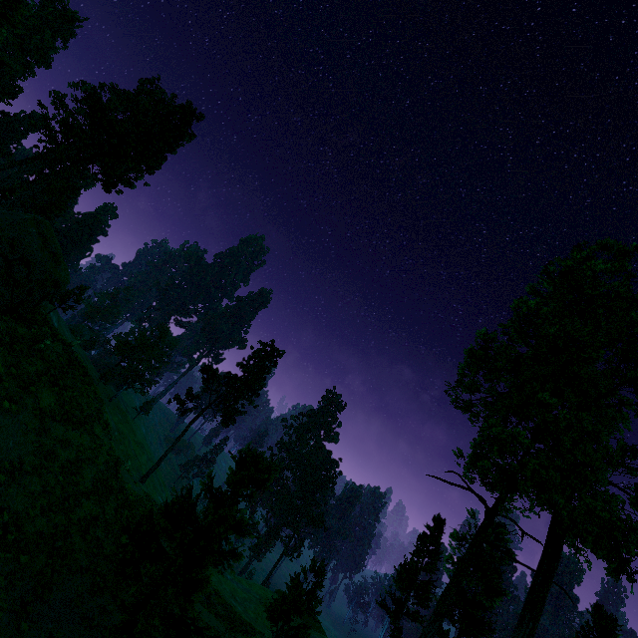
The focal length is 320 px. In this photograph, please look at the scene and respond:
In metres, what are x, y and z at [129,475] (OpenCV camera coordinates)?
(-18.18, 14.94, 30.55)

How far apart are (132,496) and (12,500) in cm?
1135

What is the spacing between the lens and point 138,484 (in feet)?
98.7

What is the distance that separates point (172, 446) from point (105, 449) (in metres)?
25.9

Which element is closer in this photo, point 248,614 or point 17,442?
point 17,442

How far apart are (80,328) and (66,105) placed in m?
44.1

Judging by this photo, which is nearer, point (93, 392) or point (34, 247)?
point (34, 247)

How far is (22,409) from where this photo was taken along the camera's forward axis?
11727 mm

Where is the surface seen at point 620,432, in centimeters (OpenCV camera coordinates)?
(2031, 762, 2148)

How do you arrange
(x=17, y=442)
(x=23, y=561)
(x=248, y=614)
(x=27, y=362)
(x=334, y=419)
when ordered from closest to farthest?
(x=23, y=561) < (x=17, y=442) < (x=27, y=362) < (x=248, y=614) < (x=334, y=419)

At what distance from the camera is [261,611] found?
35406 mm

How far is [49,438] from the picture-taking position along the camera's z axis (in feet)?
42.3

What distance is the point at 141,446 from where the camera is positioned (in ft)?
165

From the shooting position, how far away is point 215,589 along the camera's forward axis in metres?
28.7

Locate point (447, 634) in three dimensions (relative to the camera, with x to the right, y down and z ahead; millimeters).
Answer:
(10949, 26967, 27266)

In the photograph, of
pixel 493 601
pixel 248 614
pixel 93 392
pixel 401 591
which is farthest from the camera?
pixel 401 591

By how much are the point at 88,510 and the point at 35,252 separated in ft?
36.3

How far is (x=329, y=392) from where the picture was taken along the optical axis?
3135 inches

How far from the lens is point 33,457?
11.9 meters

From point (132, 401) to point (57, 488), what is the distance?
77.3 m

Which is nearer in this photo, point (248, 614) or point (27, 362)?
point (27, 362)

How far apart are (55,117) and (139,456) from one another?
160 feet

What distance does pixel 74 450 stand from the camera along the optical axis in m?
14.1
